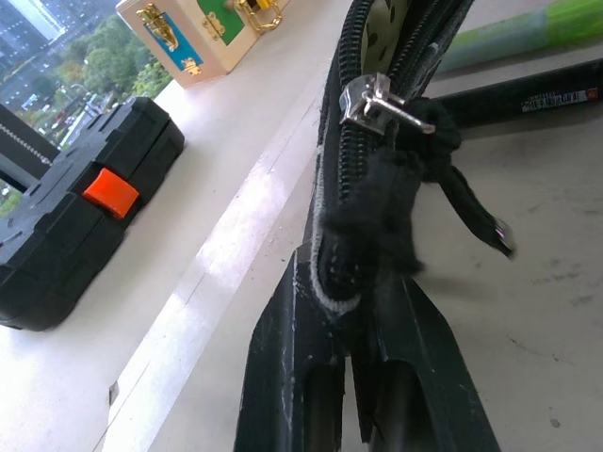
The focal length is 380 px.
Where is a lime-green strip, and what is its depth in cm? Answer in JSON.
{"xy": [528, 24], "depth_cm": 18.8}
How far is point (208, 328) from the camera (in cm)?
18.9
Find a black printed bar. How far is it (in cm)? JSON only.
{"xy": [538, 91], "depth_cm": 15.4}
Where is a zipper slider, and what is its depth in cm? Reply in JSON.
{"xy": [369, 100], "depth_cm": 7.5}
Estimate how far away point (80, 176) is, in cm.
28.2
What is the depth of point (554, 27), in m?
0.182
